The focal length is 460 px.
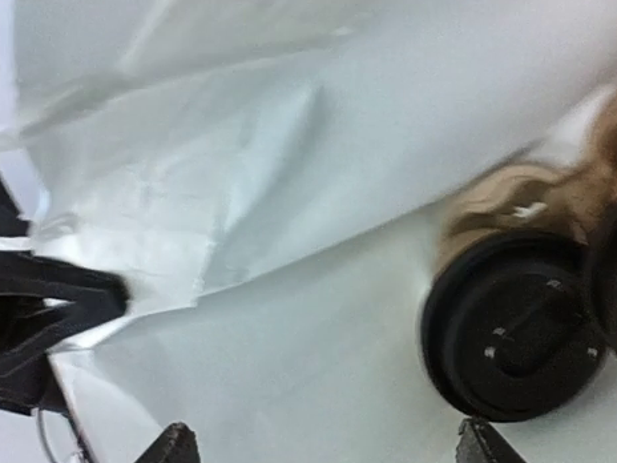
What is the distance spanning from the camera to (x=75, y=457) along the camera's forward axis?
1.296ft

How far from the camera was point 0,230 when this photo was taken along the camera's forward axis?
0.408 feet

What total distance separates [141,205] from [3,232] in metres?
0.05

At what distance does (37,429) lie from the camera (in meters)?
0.44

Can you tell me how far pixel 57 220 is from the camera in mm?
121

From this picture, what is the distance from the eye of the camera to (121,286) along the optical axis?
0.434 ft

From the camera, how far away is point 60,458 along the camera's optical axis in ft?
1.32

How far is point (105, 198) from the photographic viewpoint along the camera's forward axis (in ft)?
0.40

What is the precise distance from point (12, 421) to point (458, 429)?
52.1 centimetres

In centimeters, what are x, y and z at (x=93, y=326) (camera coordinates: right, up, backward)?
(-7.0, -3.1, -13.5)

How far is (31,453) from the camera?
428mm

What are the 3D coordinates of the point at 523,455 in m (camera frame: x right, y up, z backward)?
(0.139, -0.149, -0.253)

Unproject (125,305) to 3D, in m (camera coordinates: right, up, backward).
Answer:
(-0.057, -0.023, -0.134)

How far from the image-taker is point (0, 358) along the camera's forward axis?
13.9 centimetres
